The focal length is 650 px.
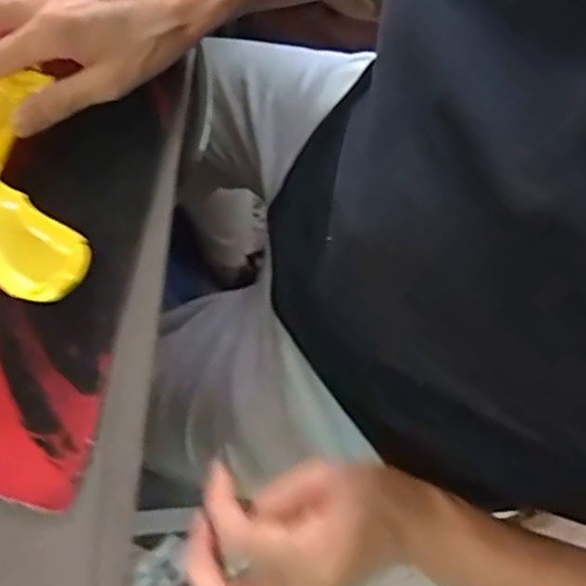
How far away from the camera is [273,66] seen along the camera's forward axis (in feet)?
1.924

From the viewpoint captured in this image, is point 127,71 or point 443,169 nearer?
point 443,169

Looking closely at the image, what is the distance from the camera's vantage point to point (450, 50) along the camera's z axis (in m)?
0.239

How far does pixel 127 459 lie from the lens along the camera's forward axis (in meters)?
0.356

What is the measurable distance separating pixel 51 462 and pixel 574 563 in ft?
0.852

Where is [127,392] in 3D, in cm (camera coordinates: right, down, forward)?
(-9.1, 5.3, 35.7)

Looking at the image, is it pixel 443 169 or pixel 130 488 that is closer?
pixel 443 169

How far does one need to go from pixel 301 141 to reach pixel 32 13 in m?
0.260

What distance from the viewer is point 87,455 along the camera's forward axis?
0.347 m

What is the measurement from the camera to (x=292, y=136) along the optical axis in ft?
1.792

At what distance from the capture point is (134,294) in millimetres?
362

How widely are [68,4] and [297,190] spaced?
18.8 centimetres

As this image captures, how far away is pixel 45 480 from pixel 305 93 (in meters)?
0.370

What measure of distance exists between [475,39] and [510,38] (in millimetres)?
20

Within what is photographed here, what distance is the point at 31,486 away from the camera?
34.2 centimetres

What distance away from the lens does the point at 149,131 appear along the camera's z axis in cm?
39.2

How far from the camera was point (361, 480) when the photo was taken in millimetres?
360

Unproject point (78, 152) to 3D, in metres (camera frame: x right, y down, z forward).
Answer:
(-0.128, -0.084, 0.372)

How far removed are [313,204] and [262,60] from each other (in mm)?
255

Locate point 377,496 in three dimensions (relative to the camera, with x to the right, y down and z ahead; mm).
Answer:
(42, 102, 355)

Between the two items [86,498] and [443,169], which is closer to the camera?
[443,169]
